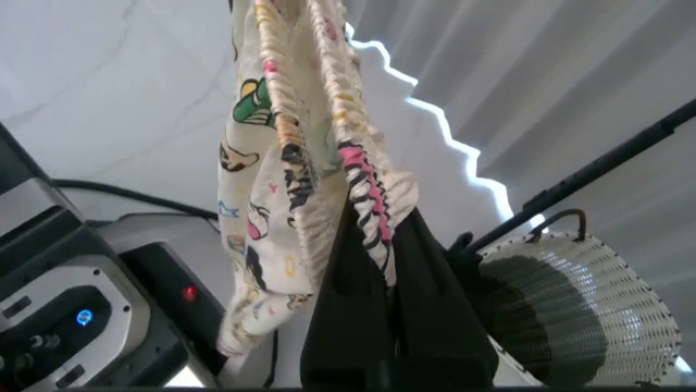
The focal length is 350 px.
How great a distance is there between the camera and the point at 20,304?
40.6 centimetres

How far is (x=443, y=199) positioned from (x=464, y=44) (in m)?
0.54

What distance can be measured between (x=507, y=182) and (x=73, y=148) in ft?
4.74

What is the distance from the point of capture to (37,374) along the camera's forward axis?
1.264ft

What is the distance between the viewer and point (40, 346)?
0.40 metres

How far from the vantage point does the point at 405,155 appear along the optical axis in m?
1.31

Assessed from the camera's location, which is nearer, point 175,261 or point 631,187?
point 175,261

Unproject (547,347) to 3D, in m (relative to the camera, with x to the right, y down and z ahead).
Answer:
(0.553, 0.414, 0.957)

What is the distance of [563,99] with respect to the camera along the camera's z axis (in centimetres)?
106.6

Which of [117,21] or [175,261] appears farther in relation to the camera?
[117,21]

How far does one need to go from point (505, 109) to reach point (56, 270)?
1.28 meters

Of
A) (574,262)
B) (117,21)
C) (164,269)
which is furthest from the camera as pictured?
(117,21)

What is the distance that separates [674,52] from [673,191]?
1.302 ft

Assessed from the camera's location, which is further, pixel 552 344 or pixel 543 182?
pixel 543 182

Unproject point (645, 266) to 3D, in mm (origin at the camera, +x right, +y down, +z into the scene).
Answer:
(1012, 234, 1177)

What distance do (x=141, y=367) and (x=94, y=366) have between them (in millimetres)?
48

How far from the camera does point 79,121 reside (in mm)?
1036

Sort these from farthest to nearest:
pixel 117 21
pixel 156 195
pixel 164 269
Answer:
1. pixel 117 21
2. pixel 156 195
3. pixel 164 269

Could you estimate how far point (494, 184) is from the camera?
1352 millimetres

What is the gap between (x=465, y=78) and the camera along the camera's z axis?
128.5 centimetres

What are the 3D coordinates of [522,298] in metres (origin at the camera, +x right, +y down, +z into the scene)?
(0.499, 0.288, 0.990)

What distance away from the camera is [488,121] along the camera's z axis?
1.30m

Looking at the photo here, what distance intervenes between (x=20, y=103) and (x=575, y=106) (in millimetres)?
1652
